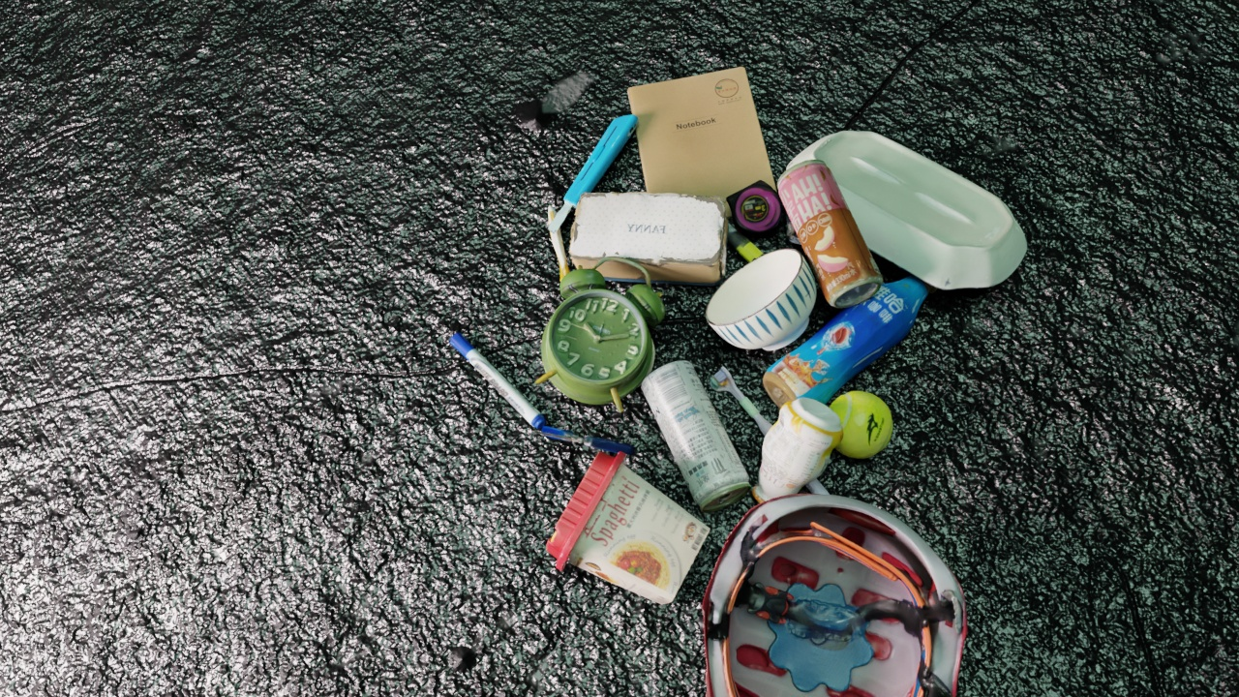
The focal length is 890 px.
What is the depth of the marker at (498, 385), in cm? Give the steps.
Edge pixels: (452, 335), (541, 425)
Physical size across the line of sight ≈ 13.7 cm
Apparent size = √((541 - 452)² + (425 - 335)²) = 127 px
Depth = focal length × physical size / apparent size = 890 × 13.7 / 127 = 96.0 cm
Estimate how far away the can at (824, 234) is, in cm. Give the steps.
Edge pixels: (793, 166), (860, 302)
Physical size across the line of sight ≈ 15.3 cm
Apparent size = √((860 - 793)² + (302 - 166)²) = 152 px
Depth = focal length × physical size / apparent size = 890 × 15.3 / 152 = 89.6 cm
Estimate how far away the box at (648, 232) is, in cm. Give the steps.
Edge pixels: (570, 235), (725, 241)
Physical size across the line of sight ≈ 17.0 cm
Apparent size = √((725 - 570)² + (241 - 235)²) = 155 px
Depth = focal length × physical size / apparent size = 890 × 17.0 / 155 = 97.6 cm
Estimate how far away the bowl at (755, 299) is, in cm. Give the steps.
Edge pixels: (708, 303), (815, 302)
Physical size across the line of sight ≈ 11.1 cm
Apparent size = √((815 - 708)² + (303 - 302)²) = 107 px
Depth = focal length × physical size / apparent size = 890 × 11.1 / 107 = 92.3 cm
